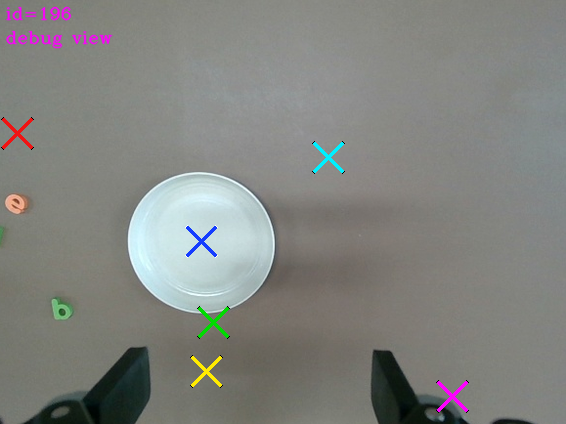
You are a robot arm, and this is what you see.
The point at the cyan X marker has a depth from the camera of 523 mm.
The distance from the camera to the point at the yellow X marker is 574 mm.
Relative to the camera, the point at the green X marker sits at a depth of 561 mm.
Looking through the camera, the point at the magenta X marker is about 584 mm away.
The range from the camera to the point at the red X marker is 512 mm.
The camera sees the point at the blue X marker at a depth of 536 mm.
